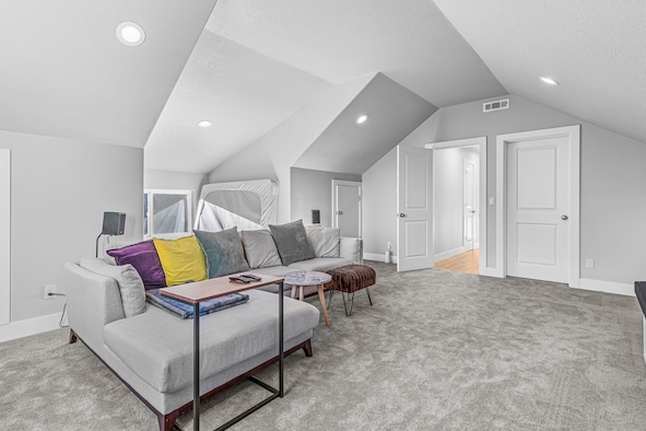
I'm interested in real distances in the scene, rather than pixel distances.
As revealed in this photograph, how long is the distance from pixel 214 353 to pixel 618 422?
1995 millimetres

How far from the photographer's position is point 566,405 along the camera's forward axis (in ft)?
5.97

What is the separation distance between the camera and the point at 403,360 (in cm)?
230

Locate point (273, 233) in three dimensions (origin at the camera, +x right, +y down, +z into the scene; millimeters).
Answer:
(-556, 201, 3712)

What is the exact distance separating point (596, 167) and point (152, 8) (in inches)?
196

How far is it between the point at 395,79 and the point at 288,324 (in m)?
3.38

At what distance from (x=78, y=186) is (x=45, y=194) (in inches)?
9.6

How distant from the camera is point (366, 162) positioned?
236 inches

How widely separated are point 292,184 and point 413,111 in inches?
85.7

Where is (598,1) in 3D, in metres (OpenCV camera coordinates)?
(1.19, -0.93, 1.46)

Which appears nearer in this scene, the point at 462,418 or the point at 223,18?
the point at 462,418

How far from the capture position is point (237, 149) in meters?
5.43

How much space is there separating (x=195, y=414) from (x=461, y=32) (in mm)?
3206

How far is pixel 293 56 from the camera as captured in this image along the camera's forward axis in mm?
3424

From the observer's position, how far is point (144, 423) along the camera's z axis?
1.60m

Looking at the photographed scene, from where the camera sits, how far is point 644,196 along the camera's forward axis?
3.91 meters

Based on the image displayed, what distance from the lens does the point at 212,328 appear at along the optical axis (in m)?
1.77

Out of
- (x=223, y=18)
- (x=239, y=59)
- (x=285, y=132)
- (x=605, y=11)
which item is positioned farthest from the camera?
(x=285, y=132)

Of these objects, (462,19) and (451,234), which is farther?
(451,234)

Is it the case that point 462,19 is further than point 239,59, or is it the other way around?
point 239,59

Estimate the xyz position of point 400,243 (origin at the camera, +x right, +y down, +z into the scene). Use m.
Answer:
(1.18, 0.42, 5.13)

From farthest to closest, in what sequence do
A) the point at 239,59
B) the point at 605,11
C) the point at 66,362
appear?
the point at 239,59
the point at 66,362
the point at 605,11

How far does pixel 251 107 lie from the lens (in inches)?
171
